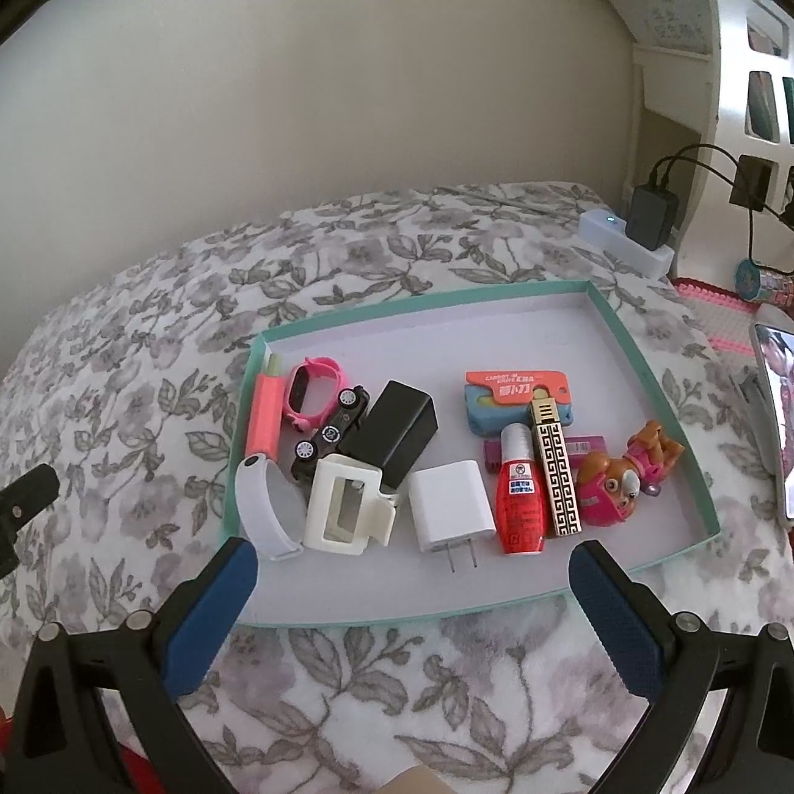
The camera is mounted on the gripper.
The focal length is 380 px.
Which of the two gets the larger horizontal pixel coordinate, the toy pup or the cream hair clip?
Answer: the toy pup
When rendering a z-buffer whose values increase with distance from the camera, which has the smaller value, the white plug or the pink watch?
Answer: the white plug
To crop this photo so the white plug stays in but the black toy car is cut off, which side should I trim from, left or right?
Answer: left
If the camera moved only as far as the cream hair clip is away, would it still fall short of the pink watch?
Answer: yes
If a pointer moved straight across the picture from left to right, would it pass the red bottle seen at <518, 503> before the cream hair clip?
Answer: no
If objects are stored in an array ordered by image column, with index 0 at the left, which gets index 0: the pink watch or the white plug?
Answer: the pink watch
